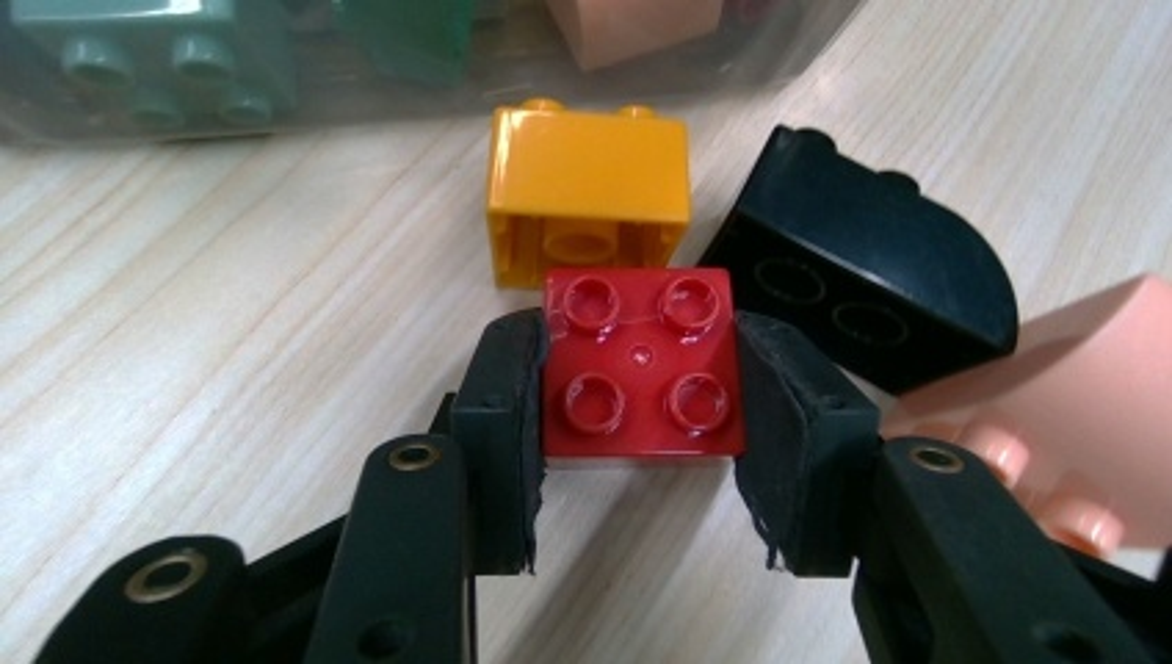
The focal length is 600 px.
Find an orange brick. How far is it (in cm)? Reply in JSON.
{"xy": [587, 195], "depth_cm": 9.4}
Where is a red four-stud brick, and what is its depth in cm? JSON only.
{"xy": [639, 366], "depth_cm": 8.6}
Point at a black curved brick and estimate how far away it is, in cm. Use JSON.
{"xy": [866, 261], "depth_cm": 9.4}
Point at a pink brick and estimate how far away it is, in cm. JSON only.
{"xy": [1062, 402], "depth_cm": 8.2}
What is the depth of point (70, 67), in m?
0.10
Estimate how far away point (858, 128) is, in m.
0.14
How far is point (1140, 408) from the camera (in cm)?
7.8
